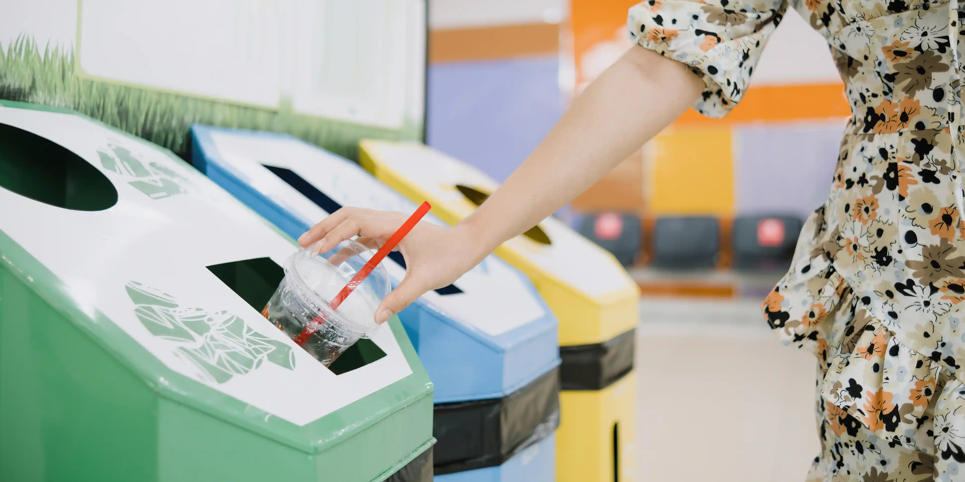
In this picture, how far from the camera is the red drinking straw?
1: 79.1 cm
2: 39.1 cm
1

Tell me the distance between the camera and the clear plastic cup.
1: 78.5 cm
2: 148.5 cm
1

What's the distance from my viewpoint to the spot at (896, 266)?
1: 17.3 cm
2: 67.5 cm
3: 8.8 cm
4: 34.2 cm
2

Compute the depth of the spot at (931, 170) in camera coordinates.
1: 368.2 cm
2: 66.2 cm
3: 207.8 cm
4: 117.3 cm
2

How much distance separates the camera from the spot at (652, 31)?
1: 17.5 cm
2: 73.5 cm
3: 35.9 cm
2

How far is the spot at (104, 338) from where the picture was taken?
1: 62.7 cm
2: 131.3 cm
1

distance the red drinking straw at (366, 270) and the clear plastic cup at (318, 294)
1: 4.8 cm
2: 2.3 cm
1

